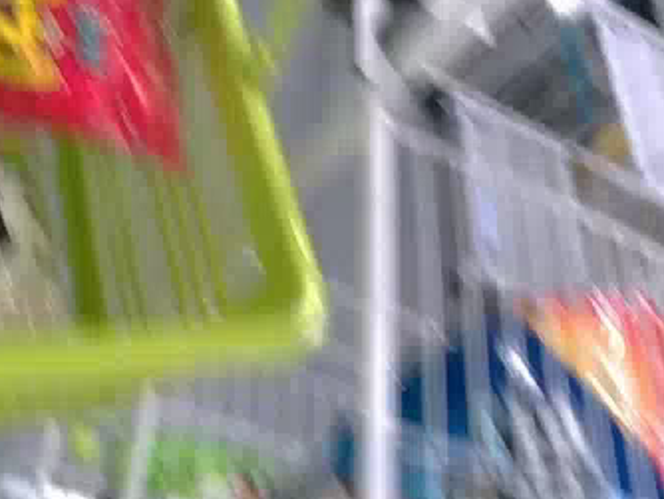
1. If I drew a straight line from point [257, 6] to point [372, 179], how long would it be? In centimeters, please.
Estimated: 167.1 cm.
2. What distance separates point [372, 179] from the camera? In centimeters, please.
I'd estimate 37.1 cm.
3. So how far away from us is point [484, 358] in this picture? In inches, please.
17.5 in, roughly.
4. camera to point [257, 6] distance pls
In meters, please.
1.928 m.
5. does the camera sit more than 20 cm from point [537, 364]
Yes.
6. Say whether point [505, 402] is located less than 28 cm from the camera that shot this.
No.
